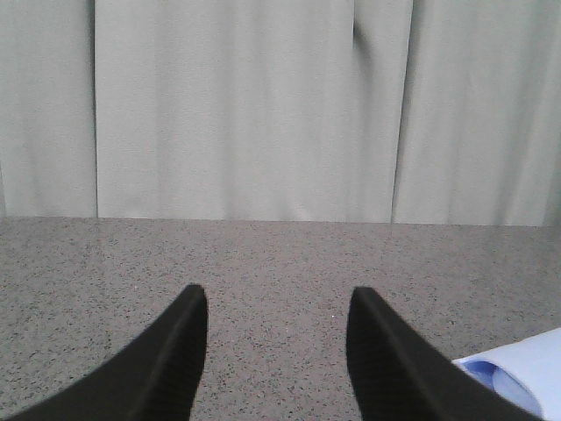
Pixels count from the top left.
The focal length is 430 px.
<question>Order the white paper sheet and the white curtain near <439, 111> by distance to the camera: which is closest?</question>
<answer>Going with the white paper sheet.</answer>
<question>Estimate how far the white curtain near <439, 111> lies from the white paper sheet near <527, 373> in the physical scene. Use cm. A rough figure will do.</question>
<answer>Best guess: 42 centimeters.</answer>
